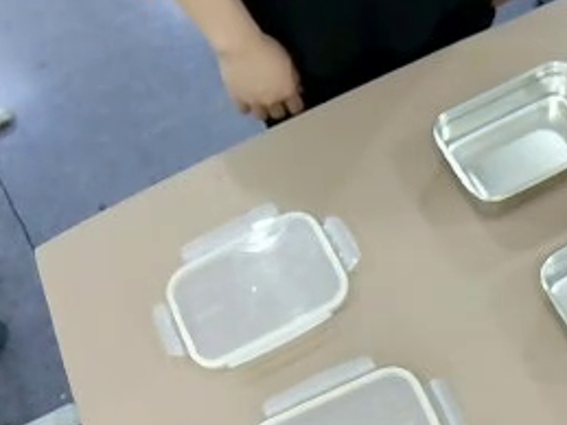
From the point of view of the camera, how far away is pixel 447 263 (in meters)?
0.826

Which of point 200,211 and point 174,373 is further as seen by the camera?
point 200,211

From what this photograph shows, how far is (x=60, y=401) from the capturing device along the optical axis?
6.177 feet

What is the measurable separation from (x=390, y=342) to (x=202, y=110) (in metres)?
1.472

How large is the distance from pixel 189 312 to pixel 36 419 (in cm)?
115.7

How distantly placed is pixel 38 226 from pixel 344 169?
1426 mm

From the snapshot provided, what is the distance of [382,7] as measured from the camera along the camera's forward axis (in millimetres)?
960

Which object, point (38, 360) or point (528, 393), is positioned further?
point (38, 360)

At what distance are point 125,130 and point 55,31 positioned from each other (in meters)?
0.534

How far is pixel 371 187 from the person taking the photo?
892 millimetres

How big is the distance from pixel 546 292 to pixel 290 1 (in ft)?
1.459

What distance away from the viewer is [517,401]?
0.739 m

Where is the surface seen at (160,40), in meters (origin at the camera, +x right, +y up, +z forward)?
(-0.373, 0.516, 2.339)

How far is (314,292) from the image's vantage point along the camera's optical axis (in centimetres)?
84.3

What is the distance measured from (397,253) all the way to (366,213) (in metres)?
0.061

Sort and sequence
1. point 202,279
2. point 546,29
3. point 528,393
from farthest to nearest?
point 546,29, point 202,279, point 528,393

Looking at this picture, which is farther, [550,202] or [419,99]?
[419,99]

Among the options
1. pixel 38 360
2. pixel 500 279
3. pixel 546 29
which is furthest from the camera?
pixel 38 360

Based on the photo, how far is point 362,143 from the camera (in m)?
0.922

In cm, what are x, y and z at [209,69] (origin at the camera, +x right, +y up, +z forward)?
(-21.5, 40.9, 224.0)

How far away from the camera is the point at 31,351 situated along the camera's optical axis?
77.23 inches

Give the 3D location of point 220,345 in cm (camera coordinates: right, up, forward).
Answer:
(-6.9, -14.1, 84.0)

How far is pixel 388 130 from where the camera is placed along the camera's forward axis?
92.3cm
